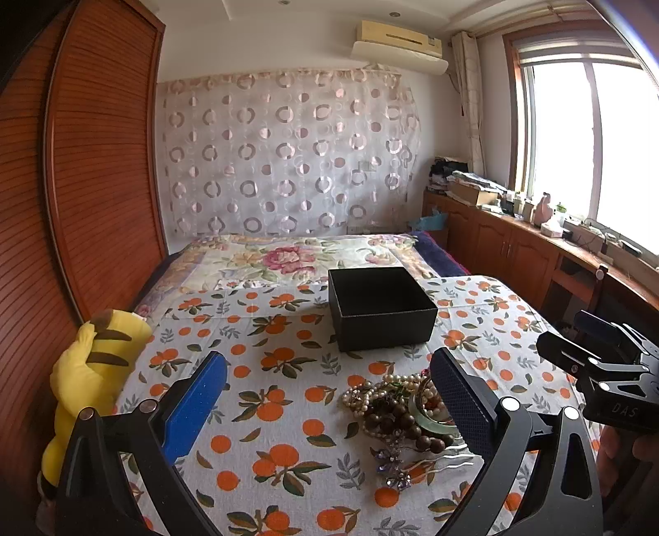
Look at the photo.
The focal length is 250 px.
(1) Let me know the depth of the floral bedspread at (288, 256). Use m. Leave out the unit.
Solution: 1.27
(2) quick q: the surface at (431, 222) under 4.3m from the cam?
Solution: Yes.
(3) Where along the depth axis is the surface at (505, 360), counting from the camera? Use m. Leave out the unit.
Solution: 0.28
(4) Is the surface at (196, 276) more remote from the camera than the surface at (337, 481)?
Solution: Yes.
(5) Which object lies further away from the lens, the surface at (507, 255) or the surface at (341, 197)?
Solution: surface at (341, 197)
